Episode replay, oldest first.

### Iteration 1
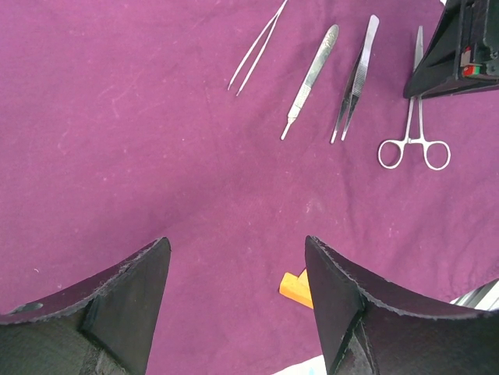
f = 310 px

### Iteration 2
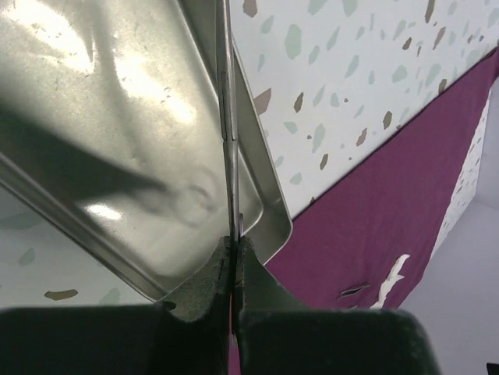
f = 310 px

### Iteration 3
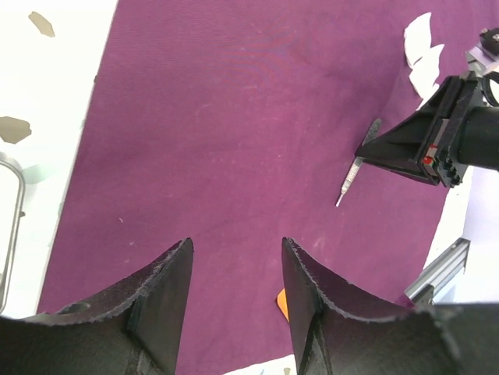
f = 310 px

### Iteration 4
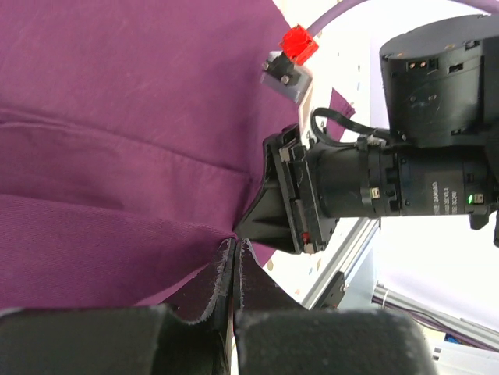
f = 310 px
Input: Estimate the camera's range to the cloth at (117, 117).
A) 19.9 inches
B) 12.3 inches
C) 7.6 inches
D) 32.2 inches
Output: C
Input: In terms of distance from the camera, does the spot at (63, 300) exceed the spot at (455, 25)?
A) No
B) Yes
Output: B
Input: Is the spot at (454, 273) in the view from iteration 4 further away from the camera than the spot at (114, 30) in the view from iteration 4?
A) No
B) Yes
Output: B
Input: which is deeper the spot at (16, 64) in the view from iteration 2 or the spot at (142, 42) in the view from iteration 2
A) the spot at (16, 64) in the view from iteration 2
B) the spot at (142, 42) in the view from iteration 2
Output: B
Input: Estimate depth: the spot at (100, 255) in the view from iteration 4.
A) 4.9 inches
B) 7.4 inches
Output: B
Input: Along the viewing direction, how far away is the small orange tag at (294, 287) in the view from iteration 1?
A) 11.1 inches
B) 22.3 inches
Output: A
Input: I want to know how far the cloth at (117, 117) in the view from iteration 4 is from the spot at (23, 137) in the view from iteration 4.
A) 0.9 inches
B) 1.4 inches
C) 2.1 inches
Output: C
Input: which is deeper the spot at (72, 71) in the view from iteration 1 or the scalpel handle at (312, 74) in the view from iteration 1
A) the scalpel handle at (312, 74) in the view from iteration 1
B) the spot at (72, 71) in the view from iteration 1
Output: A
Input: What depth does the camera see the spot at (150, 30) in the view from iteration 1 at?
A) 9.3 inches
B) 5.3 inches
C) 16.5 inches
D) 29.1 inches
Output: A
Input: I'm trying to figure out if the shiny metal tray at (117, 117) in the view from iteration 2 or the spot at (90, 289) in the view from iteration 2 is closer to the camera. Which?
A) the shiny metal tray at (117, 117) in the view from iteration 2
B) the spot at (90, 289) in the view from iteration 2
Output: A
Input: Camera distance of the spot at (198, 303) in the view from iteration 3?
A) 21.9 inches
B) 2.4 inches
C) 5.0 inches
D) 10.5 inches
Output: D
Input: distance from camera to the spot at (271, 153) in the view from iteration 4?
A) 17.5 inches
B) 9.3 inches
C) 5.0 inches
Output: B
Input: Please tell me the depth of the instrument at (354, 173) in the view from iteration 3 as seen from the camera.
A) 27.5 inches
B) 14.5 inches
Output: B
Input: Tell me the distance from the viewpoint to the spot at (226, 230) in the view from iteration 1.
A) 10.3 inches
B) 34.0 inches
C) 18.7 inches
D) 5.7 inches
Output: A
